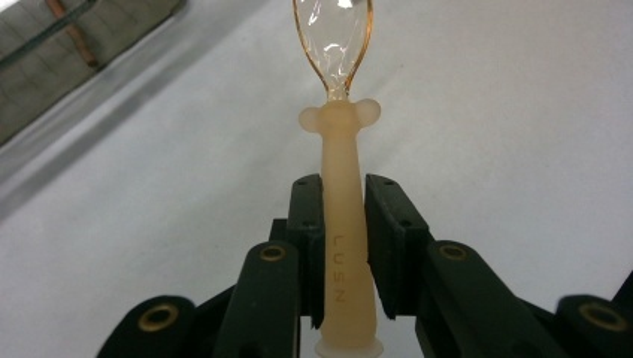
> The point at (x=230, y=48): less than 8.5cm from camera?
No
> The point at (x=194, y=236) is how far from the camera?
13.6cm
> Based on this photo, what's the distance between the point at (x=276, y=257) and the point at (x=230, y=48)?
12.2cm
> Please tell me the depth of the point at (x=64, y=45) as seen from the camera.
12.3cm
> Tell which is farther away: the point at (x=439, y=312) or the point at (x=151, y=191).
The point at (x=151, y=191)
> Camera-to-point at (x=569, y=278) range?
14.5cm
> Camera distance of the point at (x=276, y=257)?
6.8cm
